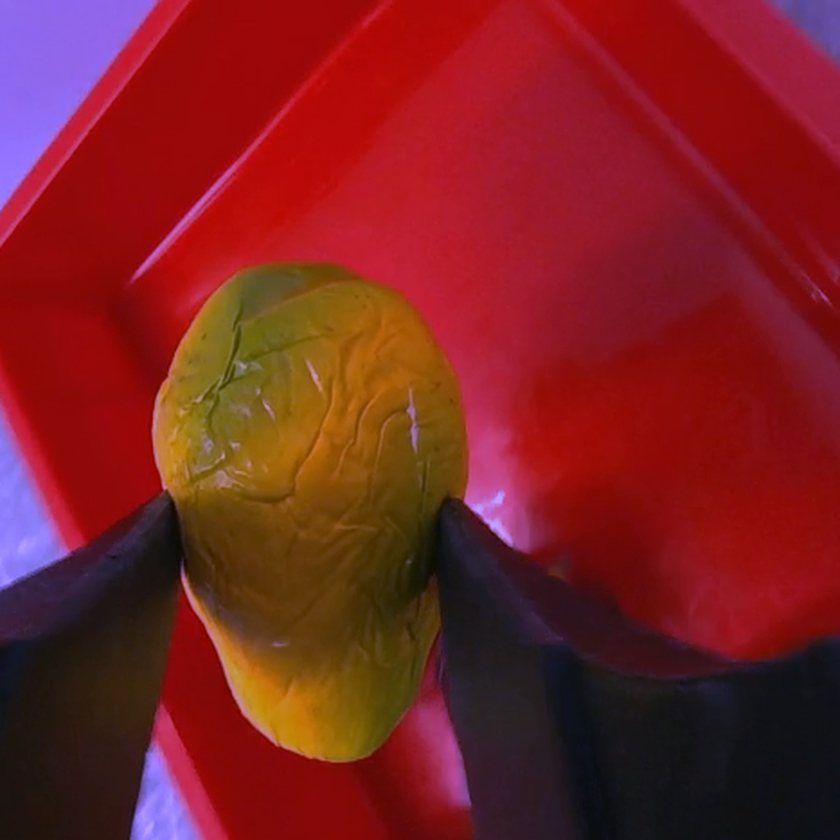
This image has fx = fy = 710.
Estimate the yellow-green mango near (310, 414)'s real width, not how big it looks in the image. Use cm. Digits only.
5.3
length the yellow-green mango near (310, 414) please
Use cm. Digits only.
9.9
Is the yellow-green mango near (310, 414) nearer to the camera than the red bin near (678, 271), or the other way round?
yellow-green mango
